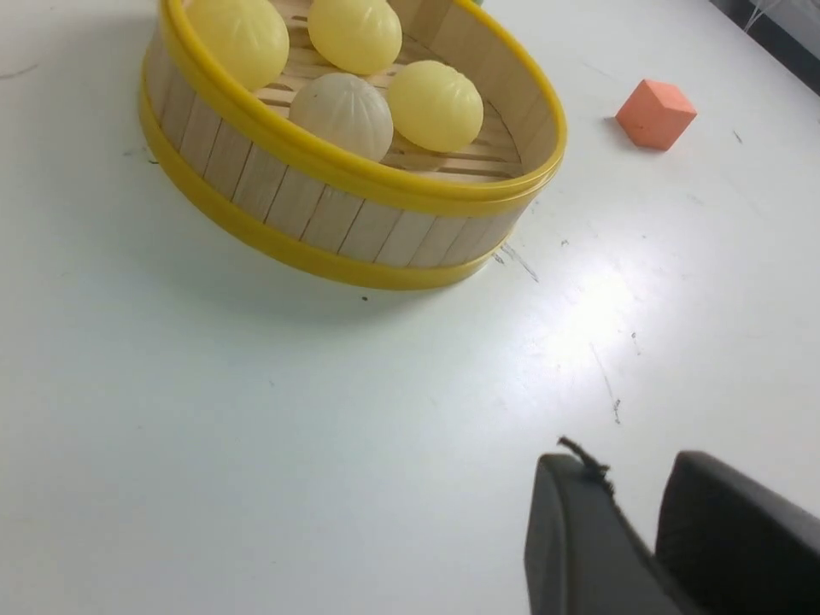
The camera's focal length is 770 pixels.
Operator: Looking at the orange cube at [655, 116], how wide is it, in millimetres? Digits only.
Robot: 46
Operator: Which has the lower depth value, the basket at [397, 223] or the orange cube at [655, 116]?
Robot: basket
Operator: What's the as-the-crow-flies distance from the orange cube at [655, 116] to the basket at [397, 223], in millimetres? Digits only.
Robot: 322
